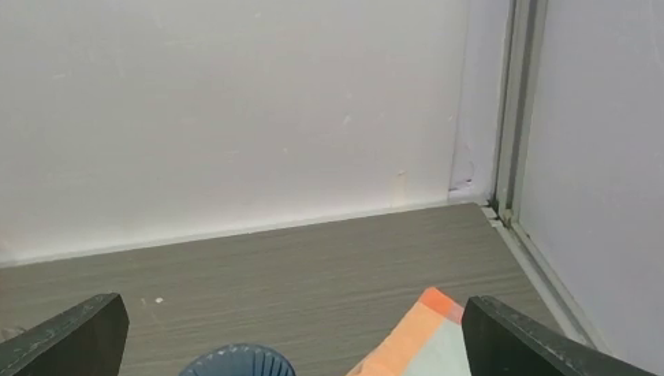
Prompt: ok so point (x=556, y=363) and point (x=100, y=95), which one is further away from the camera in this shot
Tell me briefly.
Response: Probably point (x=100, y=95).

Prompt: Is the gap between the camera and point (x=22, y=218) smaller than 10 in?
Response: no

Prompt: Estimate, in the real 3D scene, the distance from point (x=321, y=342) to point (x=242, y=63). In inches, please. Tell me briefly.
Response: Just about 12.5 in.

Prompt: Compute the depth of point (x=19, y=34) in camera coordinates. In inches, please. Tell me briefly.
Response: Maybe 24.1 in.

